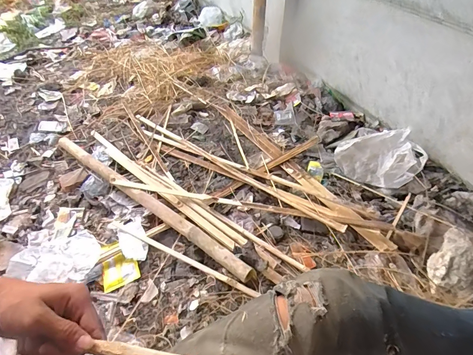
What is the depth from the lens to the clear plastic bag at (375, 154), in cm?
104.0
